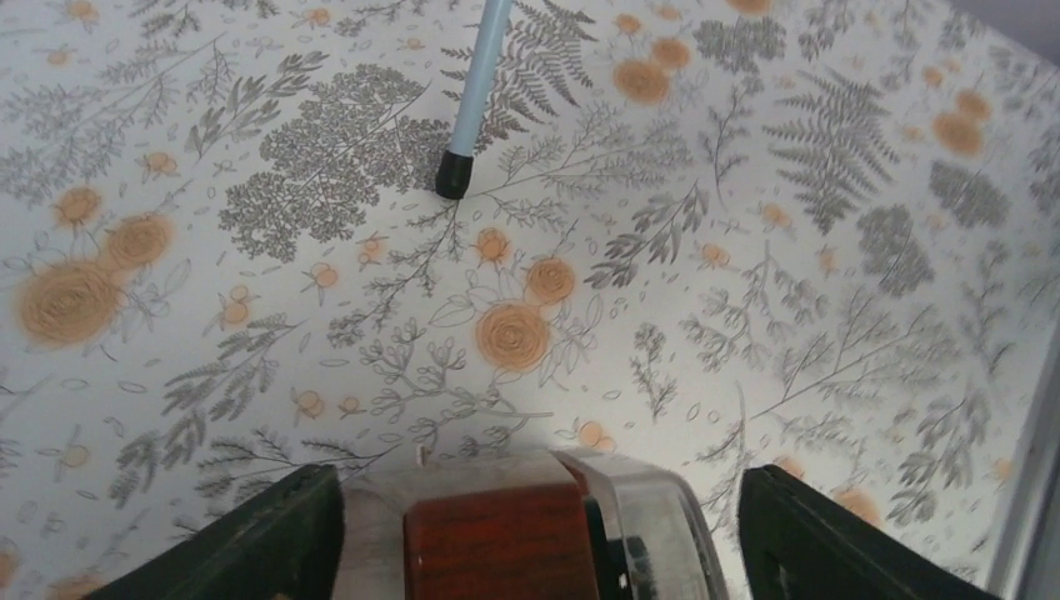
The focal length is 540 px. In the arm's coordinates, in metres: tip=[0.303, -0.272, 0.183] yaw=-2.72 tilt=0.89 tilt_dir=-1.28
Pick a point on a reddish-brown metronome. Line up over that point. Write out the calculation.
Reddish-brown metronome: at (495, 544)
Spot straight below the gripper: (542, 494)
Error right in the image ≈ -0.009 m
Error up in the image ≈ -0.009 m
Image right, in the arm's axes = (cos(yaw), sin(yaw)) = (cos(-2.72), sin(-2.72)) = (-0.912, -0.409)
Image up, in the arm's axes = (-sin(yaw), cos(yaw)) = (0.409, -0.912)
Move = error right · image right + error up · image up = -0.009 · (-0.912, -0.409) + (-0.009) · (0.409, -0.912) = (0.005, 0.012) m
New position = tip + move = (0.303, -0.272) + (0.005, 0.012) = (0.308, -0.260) m
Length of the move = √(0.005² + 0.012²) = 0.013 m
Lined up to begin with (within 0.02 m)? 0.013 < 0.02, so yes
